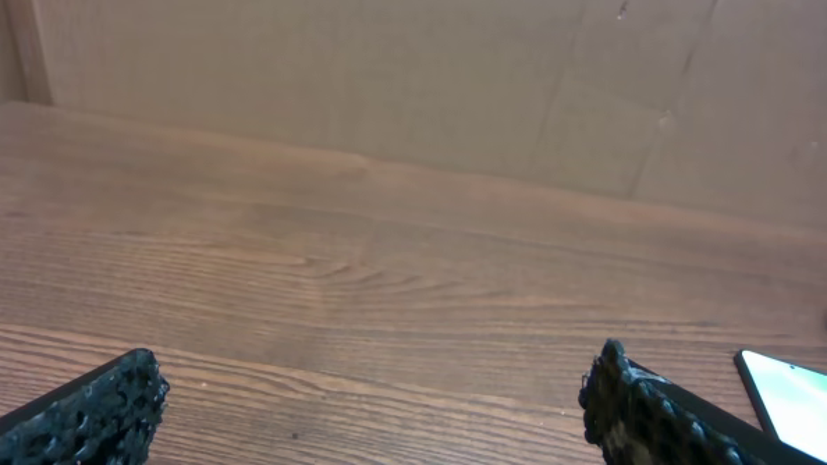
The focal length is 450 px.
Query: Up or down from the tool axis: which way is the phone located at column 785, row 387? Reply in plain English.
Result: It's down in the gripper's frame.
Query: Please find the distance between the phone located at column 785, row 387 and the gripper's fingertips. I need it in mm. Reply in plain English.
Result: roughly 398 mm
